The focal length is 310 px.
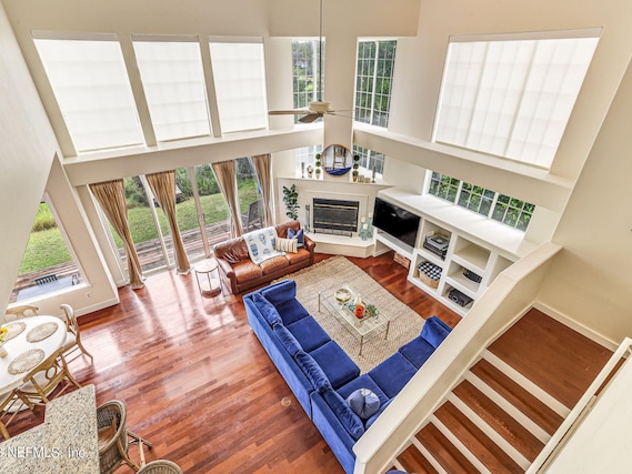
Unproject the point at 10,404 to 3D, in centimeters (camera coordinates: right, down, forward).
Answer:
(-407, 224, 419)

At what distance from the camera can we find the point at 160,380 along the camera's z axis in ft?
16.2

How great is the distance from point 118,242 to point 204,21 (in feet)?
15.1

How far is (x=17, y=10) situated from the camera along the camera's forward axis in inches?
173

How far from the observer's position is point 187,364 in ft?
17.0

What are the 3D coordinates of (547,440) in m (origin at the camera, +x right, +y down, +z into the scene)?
(1.98, 1.74, 2.67)

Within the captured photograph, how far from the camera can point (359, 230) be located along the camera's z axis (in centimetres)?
779

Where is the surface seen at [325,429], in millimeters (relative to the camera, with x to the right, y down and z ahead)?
(122, 2346, 3819)

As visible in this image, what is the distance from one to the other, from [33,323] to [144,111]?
3.87m

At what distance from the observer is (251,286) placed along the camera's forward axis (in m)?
6.80

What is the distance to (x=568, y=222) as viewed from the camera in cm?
334

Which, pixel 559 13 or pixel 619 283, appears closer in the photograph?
pixel 619 283

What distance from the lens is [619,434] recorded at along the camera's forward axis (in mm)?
1020

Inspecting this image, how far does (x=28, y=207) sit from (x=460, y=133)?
6019 millimetres

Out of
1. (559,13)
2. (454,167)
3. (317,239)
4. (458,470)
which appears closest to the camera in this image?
(458,470)

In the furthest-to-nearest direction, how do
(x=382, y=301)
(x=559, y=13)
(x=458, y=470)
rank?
(x=382, y=301), (x=559, y=13), (x=458, y=470)

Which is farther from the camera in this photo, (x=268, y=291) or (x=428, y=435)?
(x=268, y=291)

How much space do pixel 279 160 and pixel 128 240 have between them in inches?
146

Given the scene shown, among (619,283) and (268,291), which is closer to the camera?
(619,283)

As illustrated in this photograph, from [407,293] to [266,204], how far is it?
3.99 metres

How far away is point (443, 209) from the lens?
6.13 meters

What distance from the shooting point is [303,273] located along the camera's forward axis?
722cm

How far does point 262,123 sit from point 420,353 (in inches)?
222
